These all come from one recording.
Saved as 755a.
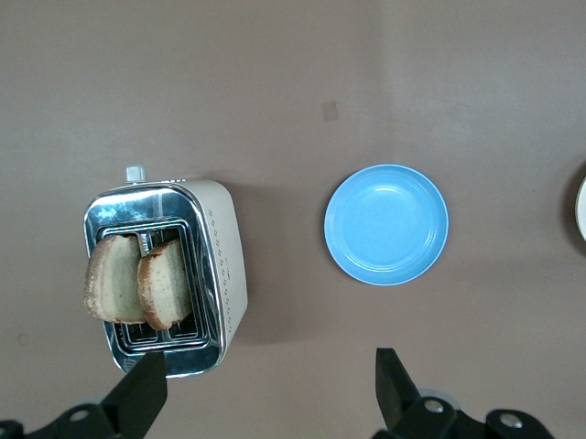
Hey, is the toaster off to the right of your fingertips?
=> No
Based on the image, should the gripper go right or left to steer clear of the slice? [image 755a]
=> Right
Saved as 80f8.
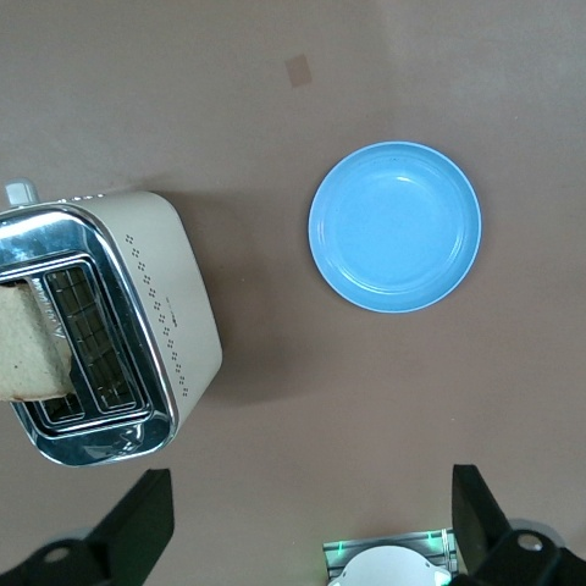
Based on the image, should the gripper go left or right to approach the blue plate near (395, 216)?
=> Right
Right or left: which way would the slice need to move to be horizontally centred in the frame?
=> Right
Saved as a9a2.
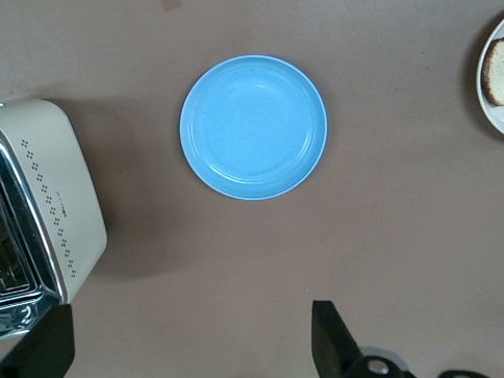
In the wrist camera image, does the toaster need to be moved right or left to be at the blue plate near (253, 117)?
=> Right
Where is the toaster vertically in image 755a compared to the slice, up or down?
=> Up
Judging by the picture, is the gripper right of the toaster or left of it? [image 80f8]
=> Right
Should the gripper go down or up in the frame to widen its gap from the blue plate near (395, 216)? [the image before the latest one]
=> Down
